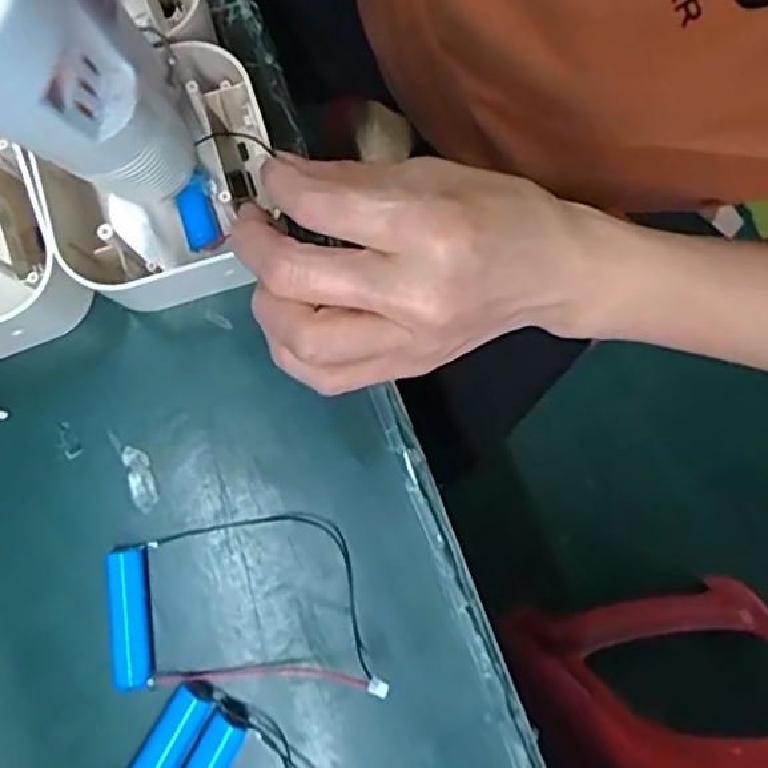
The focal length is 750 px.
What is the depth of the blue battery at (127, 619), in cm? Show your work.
Edges: (125, 548), (134, 690)
Physical size ~ 5.7 cm
Apparent size = sqrt((134 - 125)**2 + (690 - 548)**2) = 142 px
Depth = focal length * physical size / apparent size = 750 * 5.7 / 142 = 30.1 cm
